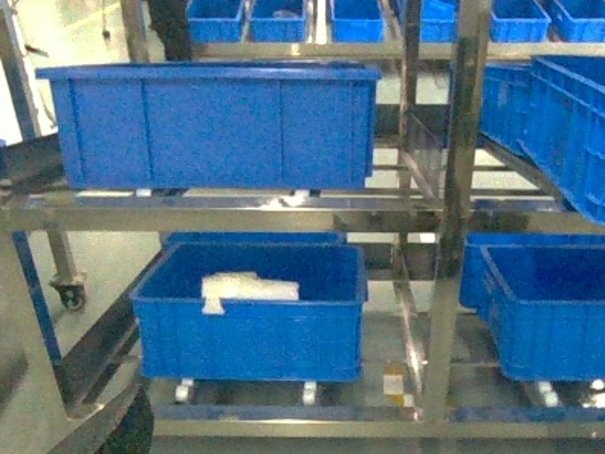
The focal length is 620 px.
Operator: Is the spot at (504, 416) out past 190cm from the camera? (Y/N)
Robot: N.
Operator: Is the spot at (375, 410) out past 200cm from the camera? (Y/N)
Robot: N.
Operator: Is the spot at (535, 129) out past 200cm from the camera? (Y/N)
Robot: N.
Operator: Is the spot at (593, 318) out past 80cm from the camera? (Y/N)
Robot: Y.
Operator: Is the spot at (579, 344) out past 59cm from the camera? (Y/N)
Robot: Y.
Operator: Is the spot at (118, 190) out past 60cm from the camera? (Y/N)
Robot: Y.
